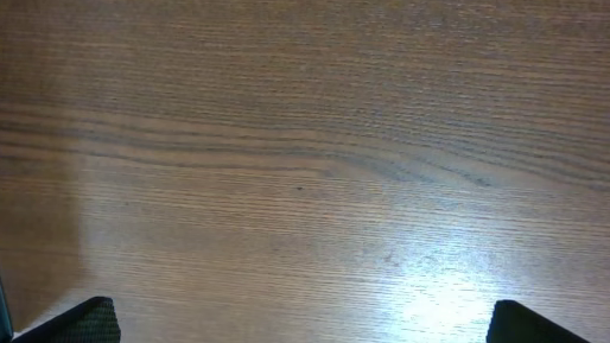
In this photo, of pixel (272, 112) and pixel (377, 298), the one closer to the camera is pixel (272, 112).
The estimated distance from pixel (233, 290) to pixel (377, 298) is 10 cm.
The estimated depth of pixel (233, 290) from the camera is 27 cm.
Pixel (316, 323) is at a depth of 27 cm.
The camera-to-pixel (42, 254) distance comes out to 27 cm.
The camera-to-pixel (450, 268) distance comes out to 25 cm.
